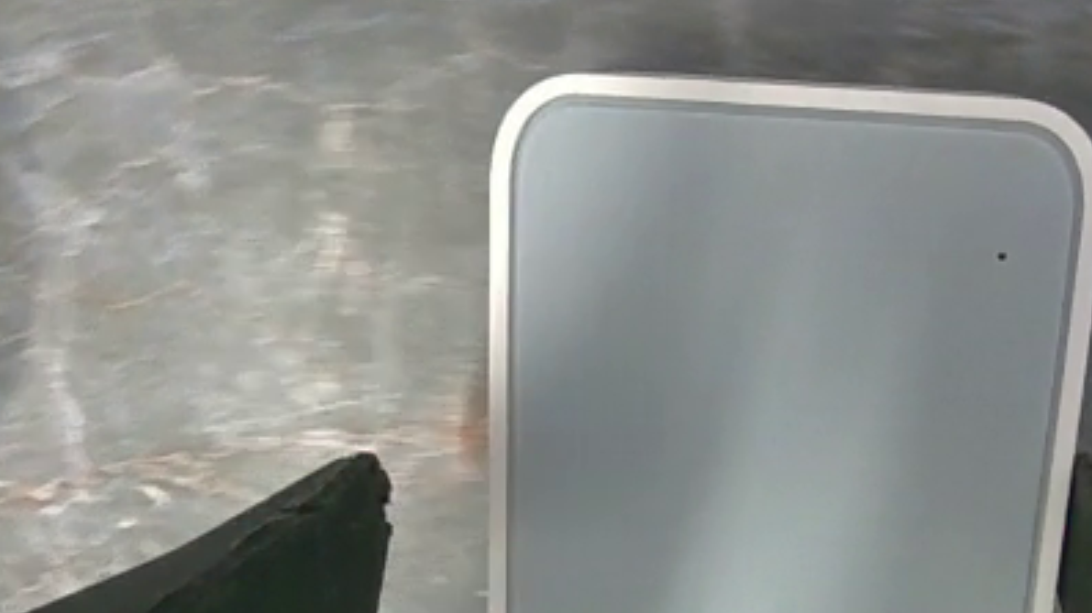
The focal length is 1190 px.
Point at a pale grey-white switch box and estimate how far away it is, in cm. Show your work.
Position in the image: (793, 257)
Edge pixels: (492, 472), (1063, 509)
Size in pixels = √((1063 − 492)² + (509 − 472)²) = 572 px
Actual size ≈ 6.9 cm
Distance from the camera = focal length × actual size / size in pixels = 1190 × 6.9 / 572 = 14.4 cm
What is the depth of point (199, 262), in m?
0.167
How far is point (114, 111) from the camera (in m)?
0.163
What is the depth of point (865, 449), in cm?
14.1
